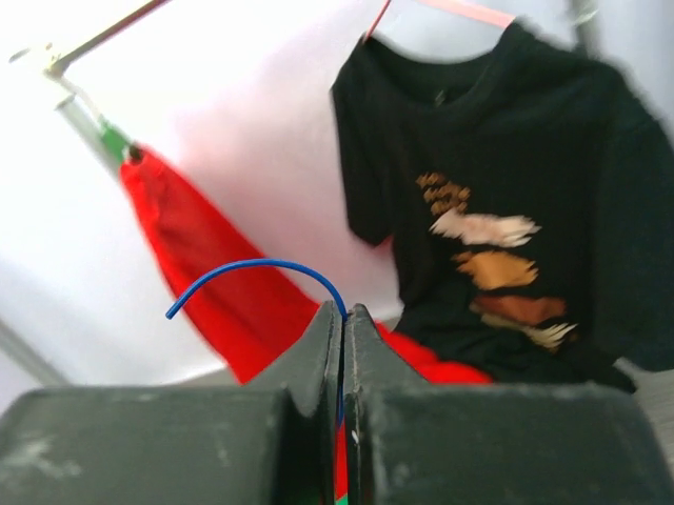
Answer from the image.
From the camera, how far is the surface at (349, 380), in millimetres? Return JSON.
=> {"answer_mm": 84}
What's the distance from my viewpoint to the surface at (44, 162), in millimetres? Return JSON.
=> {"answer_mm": 699}
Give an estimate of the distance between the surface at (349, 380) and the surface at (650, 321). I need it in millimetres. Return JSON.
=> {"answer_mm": 298}
